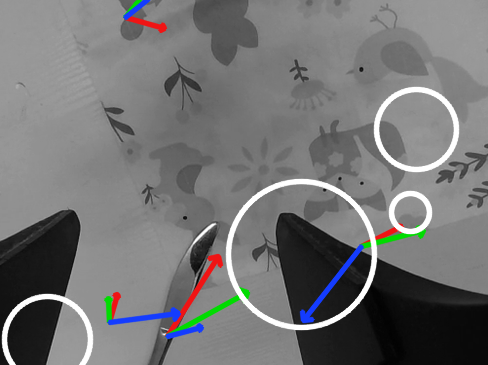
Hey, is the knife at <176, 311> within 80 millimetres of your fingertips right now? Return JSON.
{"value": false}
